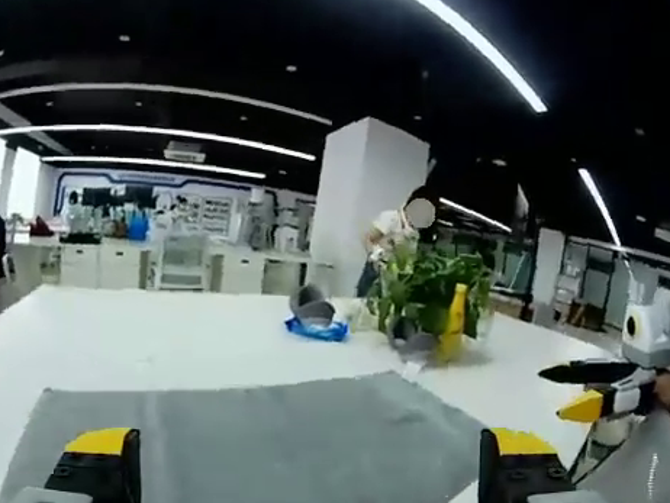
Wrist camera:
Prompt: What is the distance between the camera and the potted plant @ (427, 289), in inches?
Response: Approx. 32 in.

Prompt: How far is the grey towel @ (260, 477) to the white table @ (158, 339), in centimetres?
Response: Approx. 46 cm.

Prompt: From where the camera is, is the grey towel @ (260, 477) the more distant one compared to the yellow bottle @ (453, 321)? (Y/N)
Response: N.

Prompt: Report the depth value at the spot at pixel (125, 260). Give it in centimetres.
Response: Approx. 220 cm.

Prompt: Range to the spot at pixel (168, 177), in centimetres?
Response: Approx. 527 cm.

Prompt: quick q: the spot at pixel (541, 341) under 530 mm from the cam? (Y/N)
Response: N.

